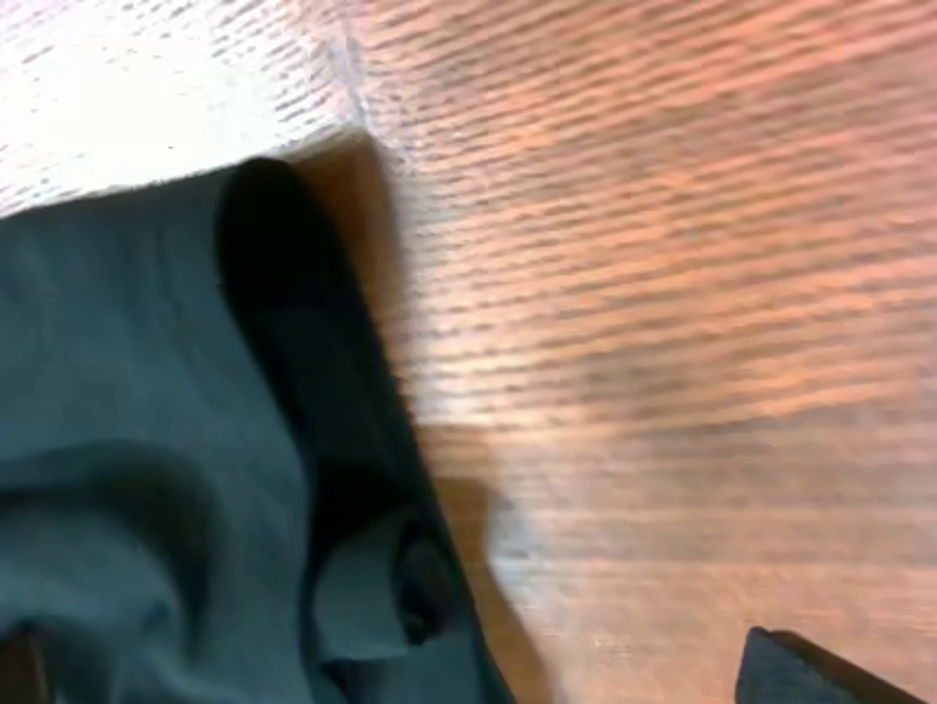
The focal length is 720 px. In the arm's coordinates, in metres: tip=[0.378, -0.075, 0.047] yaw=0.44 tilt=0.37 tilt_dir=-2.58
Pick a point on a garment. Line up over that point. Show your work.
Garment: at (58, 434)
Spot straight below the gripper: (515, 454)
Gap right in the picture ≈ -0.117 m
Gap up in the picture ≈ -0.018 m (as if seen from straight overhead; perspective puts the point's pixel above the landing spot)
Picture right, in the arm's axes = (cos(yaw), sin(yaw)) = (cos(0.44), sin(0.44)) = (0.905, 0.426)
Picture up, in the arm's axes = (-sin(yaw), cos(yaw)) = (-0.426, 0.905)
Move = gap right · picture right + gap up · picture up = -0.117 · (0.905, 0.426) + (-0.018) · (-0.426, 0.905) = (-0.098, -0.066) m
Goal = tip + move = (0.378, -0.075) + (-0.098, -0.066) = (0.280, -0.141) m
Length of the move = √((-0.098)² + (-0.066)²) = 0.118 m
Already lined up (within 0.02 m)? 0.118 ≥ 0.02, so no
